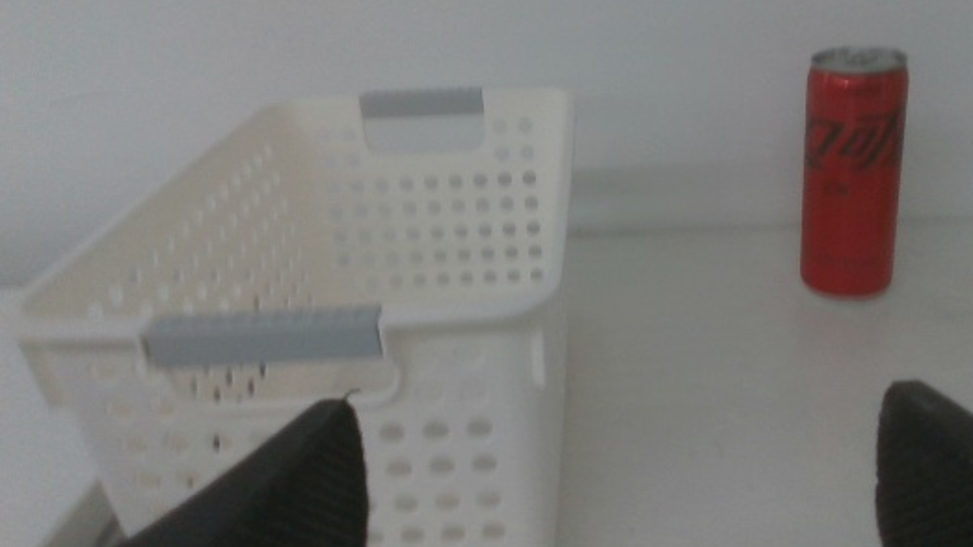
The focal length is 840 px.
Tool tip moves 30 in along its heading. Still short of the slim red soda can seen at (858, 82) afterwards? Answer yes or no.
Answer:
no
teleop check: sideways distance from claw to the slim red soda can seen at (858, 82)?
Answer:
right 5.5 in
